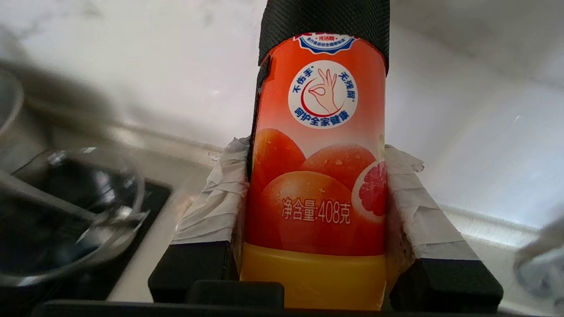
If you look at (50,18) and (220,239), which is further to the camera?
(50,18)

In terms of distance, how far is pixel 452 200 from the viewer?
421 millimetres

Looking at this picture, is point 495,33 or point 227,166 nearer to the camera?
point 227,166

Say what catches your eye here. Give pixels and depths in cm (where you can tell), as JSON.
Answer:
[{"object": "orange dish-soap bottle", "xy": [317, 167], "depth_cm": 10.0}, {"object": "clear glass pot", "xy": [66, 211]}]

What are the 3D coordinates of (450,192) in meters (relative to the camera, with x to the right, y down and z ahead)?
(0.242, 0.043, 0.412)

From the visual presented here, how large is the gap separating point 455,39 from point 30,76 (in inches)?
23.14

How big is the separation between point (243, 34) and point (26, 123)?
298 millimetres

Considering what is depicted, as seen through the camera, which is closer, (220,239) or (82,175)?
(220,239)

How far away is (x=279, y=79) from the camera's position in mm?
110

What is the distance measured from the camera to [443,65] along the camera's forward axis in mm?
283

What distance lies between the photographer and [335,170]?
0.100 metres

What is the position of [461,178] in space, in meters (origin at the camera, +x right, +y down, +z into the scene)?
(0.243, 0.022, 0.390)

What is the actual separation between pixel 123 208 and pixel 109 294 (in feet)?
0.363

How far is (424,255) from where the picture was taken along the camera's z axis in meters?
0.084

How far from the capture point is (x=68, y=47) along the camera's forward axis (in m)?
0.388

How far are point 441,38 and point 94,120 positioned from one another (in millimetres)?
520

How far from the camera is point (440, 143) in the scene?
1.166 ft

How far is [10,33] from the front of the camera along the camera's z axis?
39.3 centimetres
